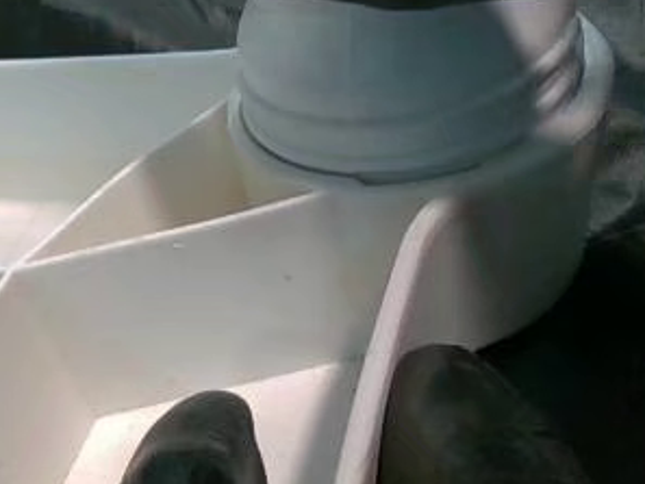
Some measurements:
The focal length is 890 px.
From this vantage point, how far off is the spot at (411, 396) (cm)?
9.8cm
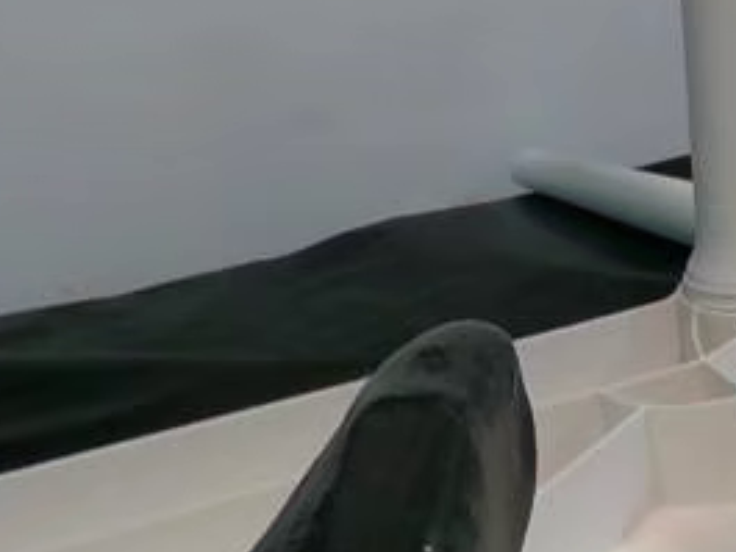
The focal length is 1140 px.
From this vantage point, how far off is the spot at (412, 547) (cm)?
6.6cm
